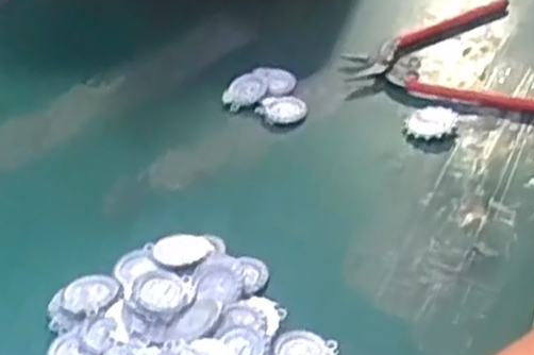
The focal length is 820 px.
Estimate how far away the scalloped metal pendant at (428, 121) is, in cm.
52.3
